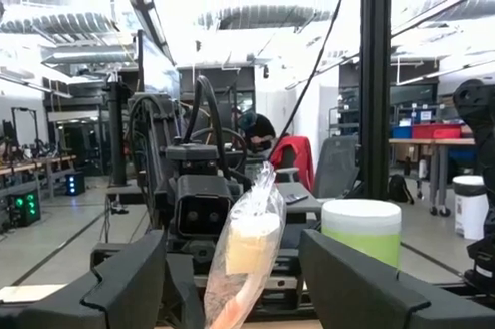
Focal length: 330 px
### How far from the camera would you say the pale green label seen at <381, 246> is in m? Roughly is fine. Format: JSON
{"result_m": 0.44}

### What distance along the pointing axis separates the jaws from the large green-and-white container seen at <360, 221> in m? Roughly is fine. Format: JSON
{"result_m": 0.30}

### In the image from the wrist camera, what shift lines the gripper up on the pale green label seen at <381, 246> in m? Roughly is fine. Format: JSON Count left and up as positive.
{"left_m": -0.23, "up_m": -0.17}

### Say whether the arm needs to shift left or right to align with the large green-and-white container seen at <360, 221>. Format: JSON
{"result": "right"}

